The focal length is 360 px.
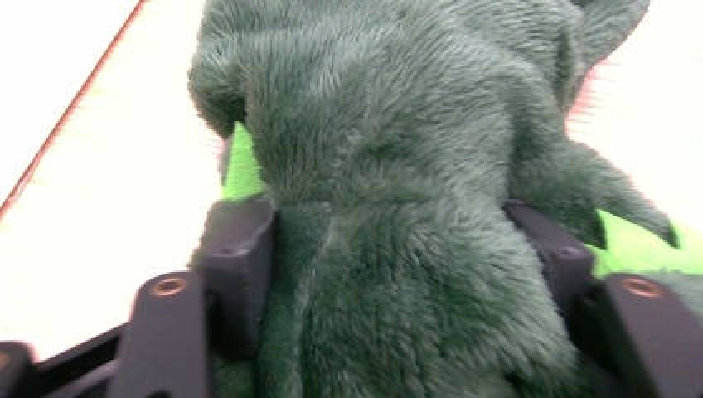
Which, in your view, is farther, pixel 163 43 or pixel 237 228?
pixel 163 43

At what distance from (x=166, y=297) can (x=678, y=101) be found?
17.0cm

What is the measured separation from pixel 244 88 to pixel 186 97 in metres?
0.05

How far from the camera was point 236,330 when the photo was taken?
65 millimetres

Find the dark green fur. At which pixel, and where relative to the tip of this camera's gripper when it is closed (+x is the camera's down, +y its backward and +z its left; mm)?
(390, 165), offset (-13, 41, 1)

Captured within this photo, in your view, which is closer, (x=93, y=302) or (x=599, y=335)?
(x=599, y=335)

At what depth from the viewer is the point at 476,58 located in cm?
7.4

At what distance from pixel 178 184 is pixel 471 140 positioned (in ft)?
0.30

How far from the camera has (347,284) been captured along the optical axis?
6.4 centimetres

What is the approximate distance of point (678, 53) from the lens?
13.5 cm

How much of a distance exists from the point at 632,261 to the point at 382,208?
57mm

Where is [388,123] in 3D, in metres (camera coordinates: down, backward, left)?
(-0.015, -0.073, -0.008)

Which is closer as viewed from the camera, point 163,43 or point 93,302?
point 93,302

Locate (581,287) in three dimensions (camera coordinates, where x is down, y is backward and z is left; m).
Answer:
(0.017, -0.067, -0.043)

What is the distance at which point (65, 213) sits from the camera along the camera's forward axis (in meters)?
0.11

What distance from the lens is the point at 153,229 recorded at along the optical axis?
11.2 cm

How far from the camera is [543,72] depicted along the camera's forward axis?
8.1 cm

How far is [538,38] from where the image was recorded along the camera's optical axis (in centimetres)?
7.9
